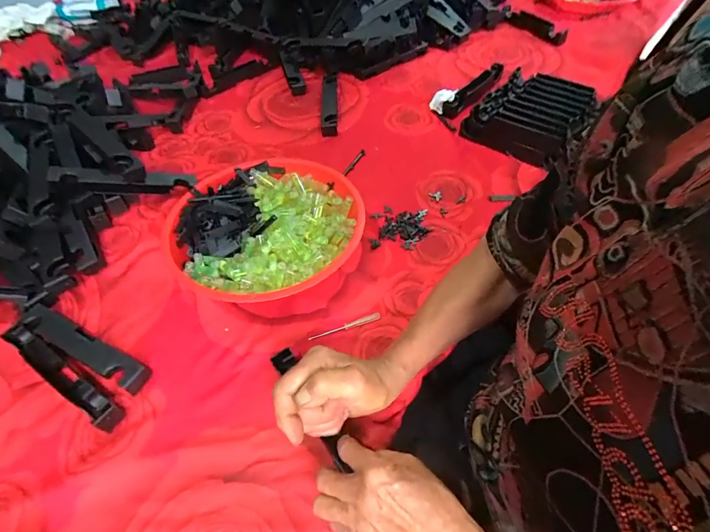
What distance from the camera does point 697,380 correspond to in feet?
0.555

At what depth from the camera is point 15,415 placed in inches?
16.76

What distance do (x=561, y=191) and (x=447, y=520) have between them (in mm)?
262

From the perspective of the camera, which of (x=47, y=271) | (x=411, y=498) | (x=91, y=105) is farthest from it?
(x=91, y=105)

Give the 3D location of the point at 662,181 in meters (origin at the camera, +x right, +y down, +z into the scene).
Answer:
(0.171, -0.047, 0.215)

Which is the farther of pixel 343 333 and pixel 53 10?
pixel 53 10

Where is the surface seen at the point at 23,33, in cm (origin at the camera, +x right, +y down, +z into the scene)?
(-105.3, -73.7, 122.6)

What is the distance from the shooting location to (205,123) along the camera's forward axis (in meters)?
0.813

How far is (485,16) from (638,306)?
1010 mm

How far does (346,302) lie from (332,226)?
0.103 meters

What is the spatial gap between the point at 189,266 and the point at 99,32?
1165 millimetres

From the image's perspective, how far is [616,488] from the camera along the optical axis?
20.8cm

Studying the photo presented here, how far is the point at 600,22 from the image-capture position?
0.931 m

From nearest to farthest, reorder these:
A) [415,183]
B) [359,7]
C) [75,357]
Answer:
[75,357], [415,183], [359,7]

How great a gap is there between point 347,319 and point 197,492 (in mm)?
231

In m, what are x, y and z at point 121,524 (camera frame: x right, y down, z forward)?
(-0.214, 0.237, 0.354)

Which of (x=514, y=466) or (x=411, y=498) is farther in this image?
(x=514, y=466)

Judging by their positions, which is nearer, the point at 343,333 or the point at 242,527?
the point at 242,527

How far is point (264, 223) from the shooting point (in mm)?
497

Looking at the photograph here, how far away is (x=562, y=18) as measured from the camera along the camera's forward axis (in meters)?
0.963

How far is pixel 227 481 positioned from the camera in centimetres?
36.9

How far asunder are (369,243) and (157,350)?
307 millimetres

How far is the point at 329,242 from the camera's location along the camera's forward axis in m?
0.504
